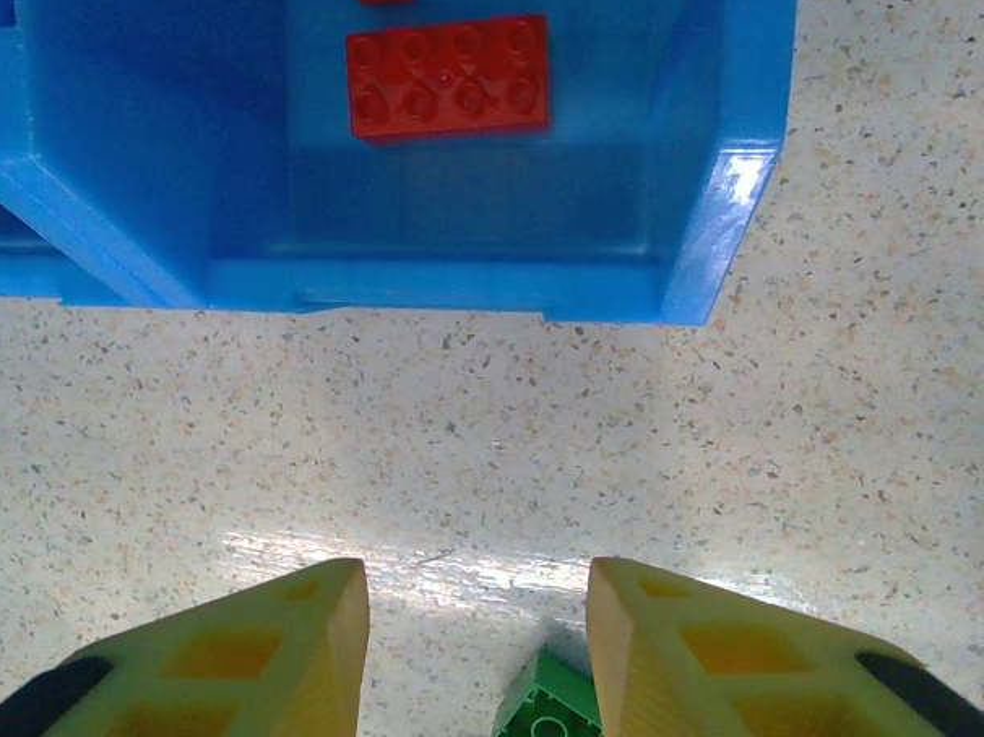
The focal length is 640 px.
the red oblong lego @ 448,77 forward separation from the jaw tips along the tool axis: 14.6 centimetres
offset from gripper axis to the red oblong lego @ 448,77: 0.8 centimetres to the left, then 6.2 centimetres up
fingers-to-small green brick @ 548,706 vertical offset, gripper frame: 14.3 centimetres down
lateral gap from the fingertips to the small green brick @ 548,706: 2.7 centimetres to the right
the small green brick @ 548,706 approach depth from the jaw tips: 8.0 centimetres
